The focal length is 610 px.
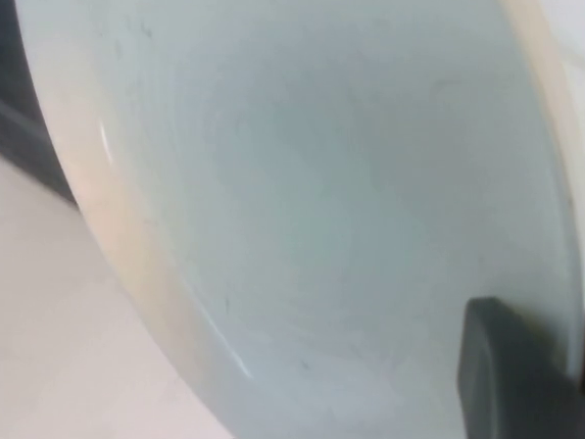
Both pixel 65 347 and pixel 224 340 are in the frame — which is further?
pixel 65 347

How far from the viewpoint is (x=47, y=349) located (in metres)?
0.465

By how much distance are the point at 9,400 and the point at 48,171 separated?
7.14 inches

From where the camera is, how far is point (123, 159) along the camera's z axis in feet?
0.678

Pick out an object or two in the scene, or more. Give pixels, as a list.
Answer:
- plate [319, 206]

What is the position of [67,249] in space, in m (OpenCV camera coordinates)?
(-0.180, 0.024, 0.496)

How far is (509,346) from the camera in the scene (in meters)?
0.093

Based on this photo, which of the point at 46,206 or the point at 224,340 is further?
the point at 46,206

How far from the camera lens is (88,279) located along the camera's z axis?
48.8 cm

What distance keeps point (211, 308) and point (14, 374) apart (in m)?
0.312

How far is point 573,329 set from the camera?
4.14 inches

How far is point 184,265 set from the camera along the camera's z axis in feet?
0.703

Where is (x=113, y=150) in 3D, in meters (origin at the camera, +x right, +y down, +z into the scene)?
(-0.059, -0.023, 0.206)

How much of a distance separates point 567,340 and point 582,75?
57.5 centimetres

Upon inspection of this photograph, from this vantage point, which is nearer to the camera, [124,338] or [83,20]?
[83,20]

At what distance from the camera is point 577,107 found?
0.593 m

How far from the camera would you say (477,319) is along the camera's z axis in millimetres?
105

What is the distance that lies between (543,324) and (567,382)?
31mm
